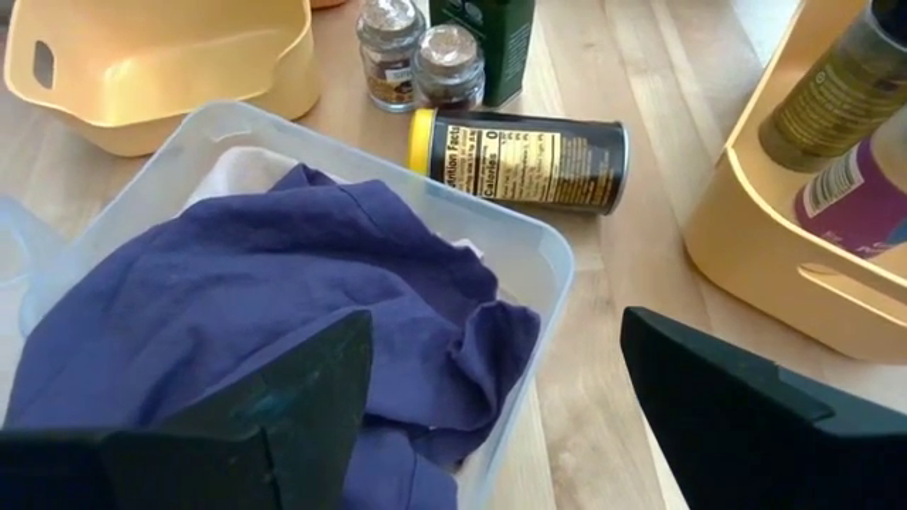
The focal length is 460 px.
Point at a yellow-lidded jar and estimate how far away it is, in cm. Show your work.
Location: (526, 153)
Edges: (409, 151), (626, 170)
Span in the image = √((626 - 409)² + (170 - 151)²) = 218 px
Real span ≈ 10.7 cm
Depth = focal length × real span / span in the image = 460 × 10.7 / 218 = 22.6 cm
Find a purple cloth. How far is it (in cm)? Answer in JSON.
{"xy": [255, 284], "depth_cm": 17.1}
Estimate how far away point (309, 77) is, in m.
0.271
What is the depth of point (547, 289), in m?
0.192
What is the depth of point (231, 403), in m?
0.065
